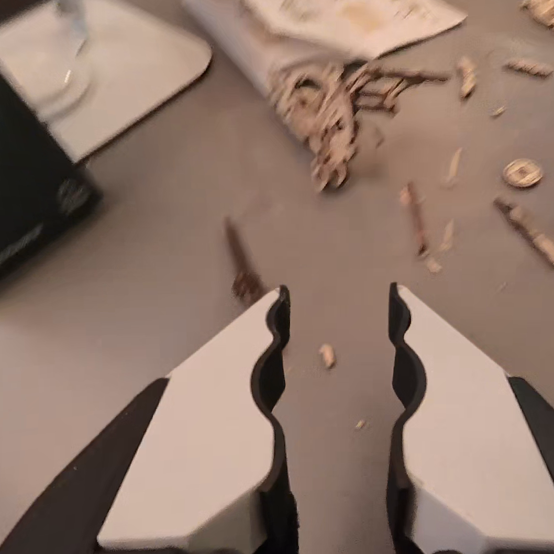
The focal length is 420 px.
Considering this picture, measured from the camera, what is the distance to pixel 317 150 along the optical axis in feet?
0.90

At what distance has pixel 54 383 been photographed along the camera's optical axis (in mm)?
221

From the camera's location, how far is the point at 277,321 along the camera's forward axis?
121 mm

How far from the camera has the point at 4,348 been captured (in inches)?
9.30

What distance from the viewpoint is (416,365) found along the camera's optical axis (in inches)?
3.58

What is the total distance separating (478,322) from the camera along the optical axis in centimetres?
20.3

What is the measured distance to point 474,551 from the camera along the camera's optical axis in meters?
0.05

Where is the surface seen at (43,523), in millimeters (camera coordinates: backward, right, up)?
(-66, -35, -38)

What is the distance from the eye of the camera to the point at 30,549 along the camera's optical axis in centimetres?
6.2

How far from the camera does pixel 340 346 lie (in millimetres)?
208
